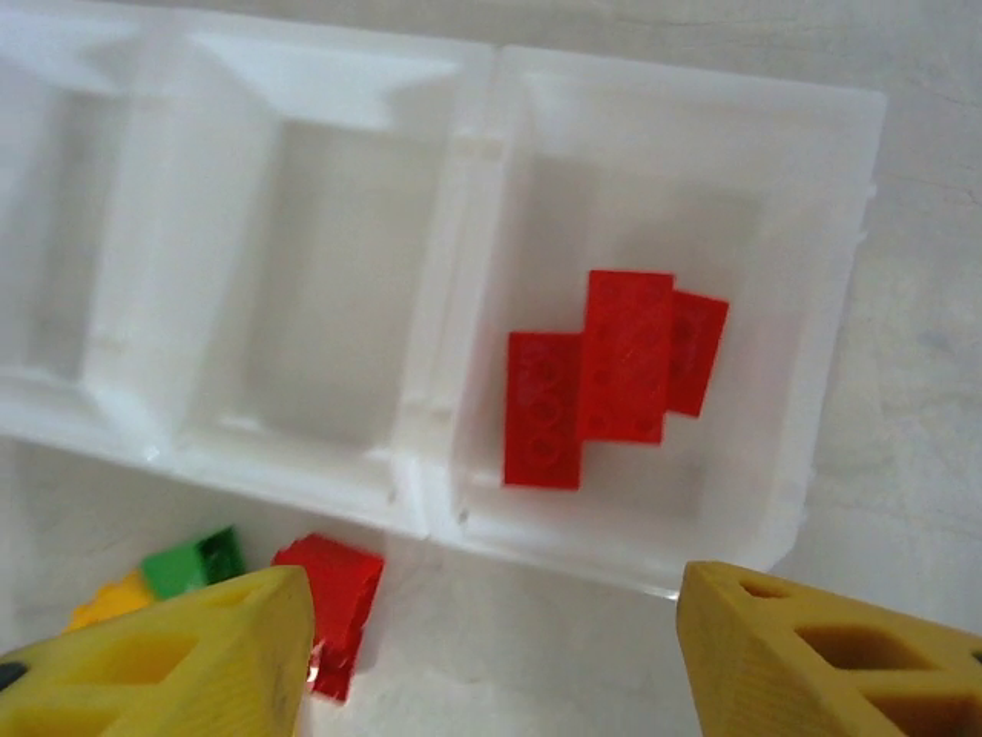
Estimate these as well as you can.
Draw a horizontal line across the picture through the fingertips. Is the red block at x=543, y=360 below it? No.
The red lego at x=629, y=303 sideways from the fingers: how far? It's 2 inches to the right.
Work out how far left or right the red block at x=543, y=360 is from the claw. For the red block at x=543, y=360: 1 inch to the right.
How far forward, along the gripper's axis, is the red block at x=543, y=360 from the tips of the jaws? 6 inches forward.
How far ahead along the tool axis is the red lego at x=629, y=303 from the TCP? 6 inches from the fingertips.
